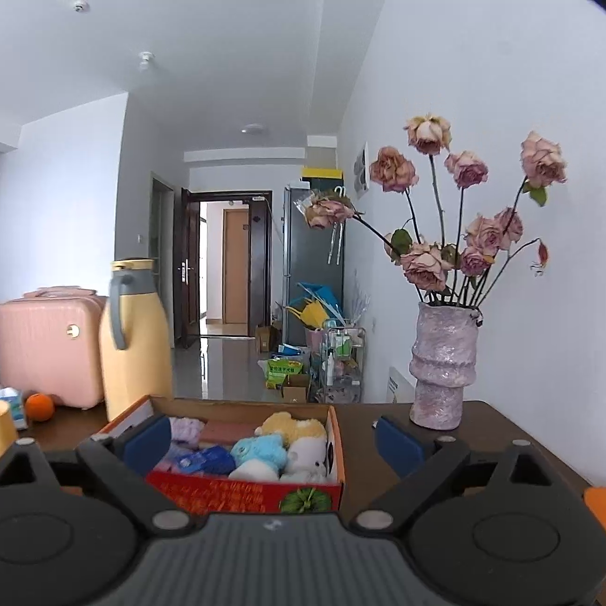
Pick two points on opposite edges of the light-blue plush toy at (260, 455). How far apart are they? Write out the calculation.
Physical size ≈ 7.3 cm
Opposite edges: (234, 459), (286, 452)
Size in pixels = √((286 - 234)² + (459 - 452)²) = 52 px
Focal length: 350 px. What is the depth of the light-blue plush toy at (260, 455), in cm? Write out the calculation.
Distance from the camera = focal length × physical size / size in pixels = 350 × 7.3 / 52 = 49.1 cm
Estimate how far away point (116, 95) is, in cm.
240.6
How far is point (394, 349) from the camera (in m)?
1.611
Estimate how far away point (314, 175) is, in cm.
312.4
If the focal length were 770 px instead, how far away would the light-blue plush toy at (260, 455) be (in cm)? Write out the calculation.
Distance from the camera = focal length × physical size / size in pixels = 770 × 7.3 / 52 = 108.1 cm
